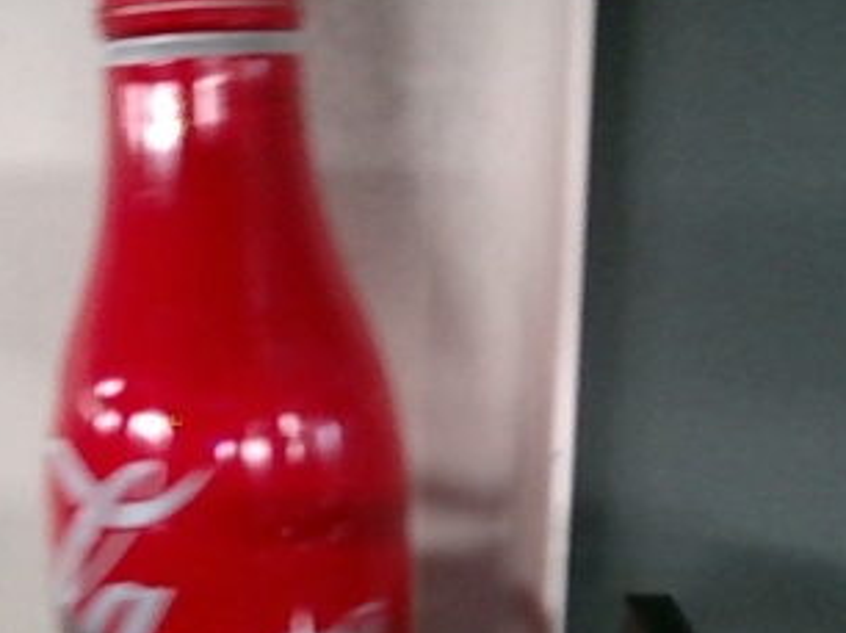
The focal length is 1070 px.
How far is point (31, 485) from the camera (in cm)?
19.7
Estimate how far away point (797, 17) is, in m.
0.17
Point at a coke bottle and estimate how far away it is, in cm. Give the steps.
Pixel: (225, 501)
Edge pixels: (58, 401), (390, 398)
Size in pixels = √((390 - 58)² + (401 - 398)²) = 332 px
True size ≈ 4.7 cm
Distance = focal length · true size / size in pixels = 1070 · 4.7 / 332 = 15.1 cm
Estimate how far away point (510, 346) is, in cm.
17.9
